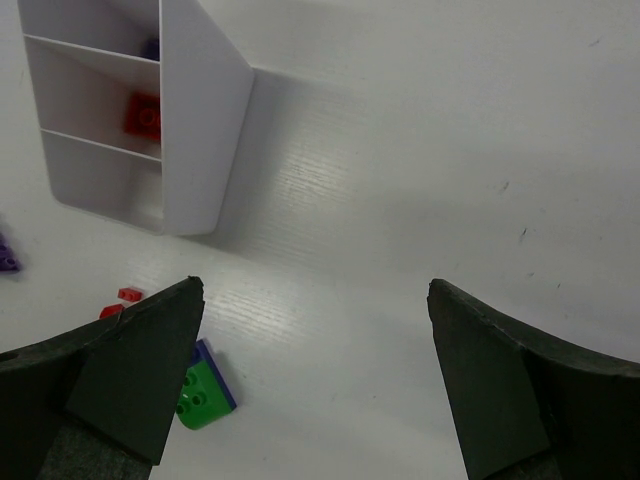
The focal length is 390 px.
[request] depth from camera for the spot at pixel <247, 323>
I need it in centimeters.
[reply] 32.1 centimeters
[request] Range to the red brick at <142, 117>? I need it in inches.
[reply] 12.3 inches
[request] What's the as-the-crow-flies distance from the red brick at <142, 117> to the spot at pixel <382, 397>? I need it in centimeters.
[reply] 28.9 centimeters
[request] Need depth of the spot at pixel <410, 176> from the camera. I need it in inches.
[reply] 11.6 inches
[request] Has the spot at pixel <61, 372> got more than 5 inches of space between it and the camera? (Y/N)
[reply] N
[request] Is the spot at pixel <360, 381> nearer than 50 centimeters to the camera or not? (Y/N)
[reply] Y
